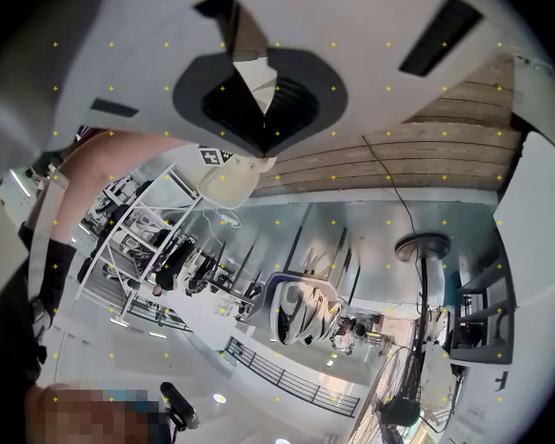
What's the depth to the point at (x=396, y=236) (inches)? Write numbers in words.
Thirty-two inches
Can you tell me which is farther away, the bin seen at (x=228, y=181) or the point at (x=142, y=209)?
The point at (x=142, y=209)
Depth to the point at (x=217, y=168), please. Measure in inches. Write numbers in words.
Twenty-one inches
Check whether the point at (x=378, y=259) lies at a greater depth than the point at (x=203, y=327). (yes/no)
No
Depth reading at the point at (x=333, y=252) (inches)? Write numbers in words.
Fifty inches
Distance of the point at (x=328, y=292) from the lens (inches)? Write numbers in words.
Thirty-four inches
